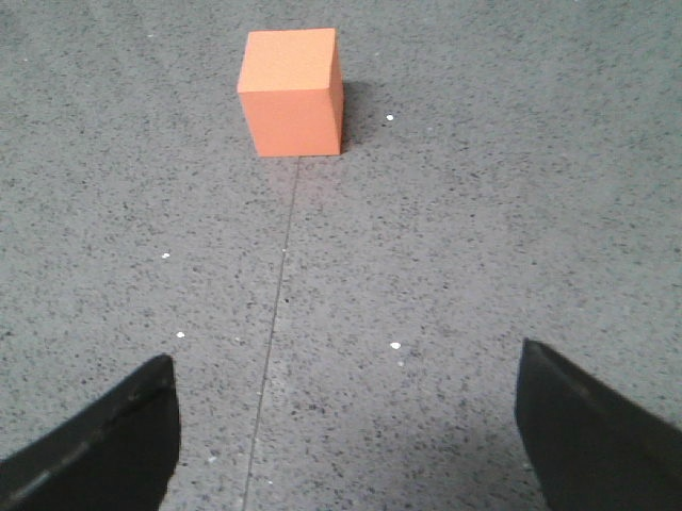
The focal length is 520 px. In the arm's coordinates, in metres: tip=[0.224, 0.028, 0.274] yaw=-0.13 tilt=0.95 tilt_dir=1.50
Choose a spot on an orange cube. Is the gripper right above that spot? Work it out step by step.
Orange cube: pixel (290, 89)
Where the gripper would land: (381, 503)
Gap right in the image ≈ -0.042 m
Gap up in the image ≈ 0.227 m
Image right, in the arm's axes = (cos(yaw), sin(yaw)) = (cos(-0.13), sin(-0.13)) = (0.992, -0.130)
Image up, in the arm's axes = (-sin(yaw), cos(yaw)) = (0.130, 0.992)
Move = gap right × image right + gap up × image up = -0.042 × (0.992, -0.130) + 0.227 × (0.130, 0.992) = (-0.012, 0.231) m
Goal = tip + move = (0.224, 0.028) + (-0.012, 0.231) = (0.212, 0.259) m
Length of the move = √((-0.012)² + 0.231²) = 0.231 m
Lined up (within 0.02 m)? 0.231 ≥ 0.02, so no
